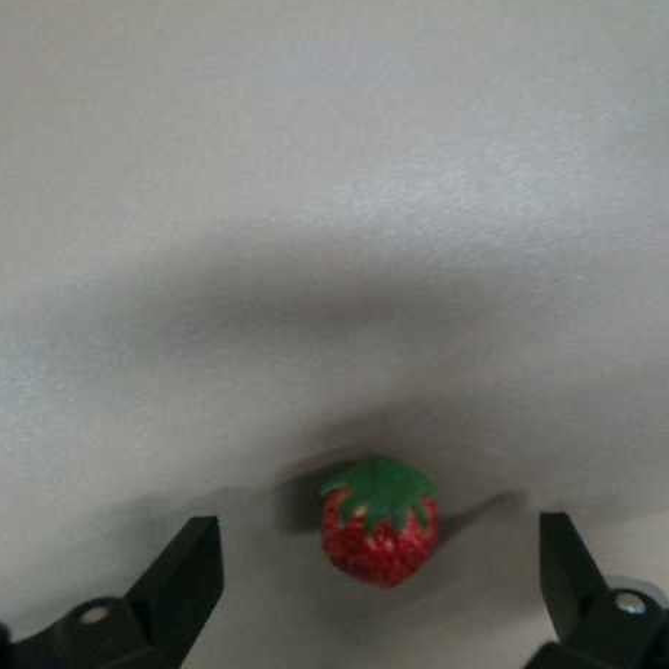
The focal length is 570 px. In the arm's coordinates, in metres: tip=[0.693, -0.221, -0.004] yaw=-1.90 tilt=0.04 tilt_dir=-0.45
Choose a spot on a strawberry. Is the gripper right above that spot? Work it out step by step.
Strawberry: pixel (380, 509)
Where the gripper would land: (381, 527)
Gap right in the picture ≈ 0.001 m
Gap up in the picture ≈ 0.014 m
Picture right, in the arm's axes = (cos(yaw), sin(yaw)) = (cos(-1.90), sin(-1.90)) = (-0.323, -0.946)
Picture up, in the arm's axes = (-sin(yaw), cos(yaw)) = (0.946, -0.323)
Move = gap right × picture right + gap up × picture up = 0.001 × (-0.323, -0.946) + 0.014 × (0.946, -0.323) = (0.013, -0.005) m
New position = tip + move = (0.693, -0.221) + (0.013, -0.005) = (0.706, -0.226) m
Distance to move = √(0.013² + (-0.005)²) = 0.014 m
Lined up (within 0.02 m)? 0.014 < 0.02, so yes
